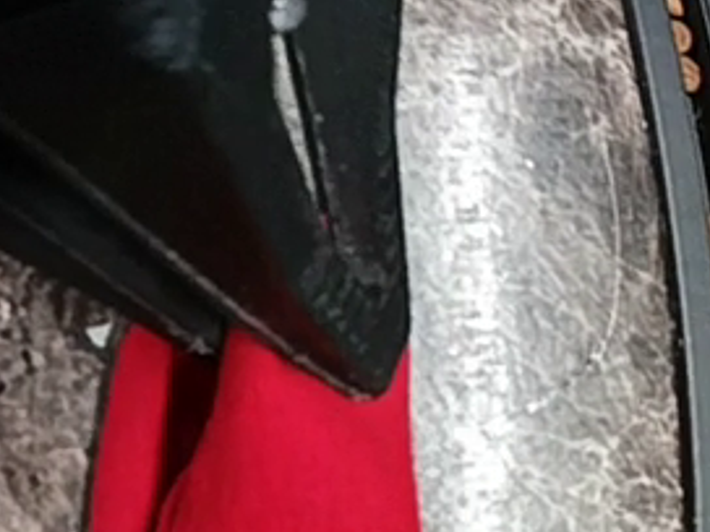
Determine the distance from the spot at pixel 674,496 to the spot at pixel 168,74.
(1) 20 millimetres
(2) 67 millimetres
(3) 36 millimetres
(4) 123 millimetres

4

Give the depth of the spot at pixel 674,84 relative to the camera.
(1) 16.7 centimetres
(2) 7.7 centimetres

1

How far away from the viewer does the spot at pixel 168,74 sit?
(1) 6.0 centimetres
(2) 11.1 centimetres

1

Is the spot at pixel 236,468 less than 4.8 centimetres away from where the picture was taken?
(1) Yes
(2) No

2

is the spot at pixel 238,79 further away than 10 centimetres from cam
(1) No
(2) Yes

1

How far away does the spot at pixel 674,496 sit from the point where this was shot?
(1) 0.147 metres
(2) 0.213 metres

1

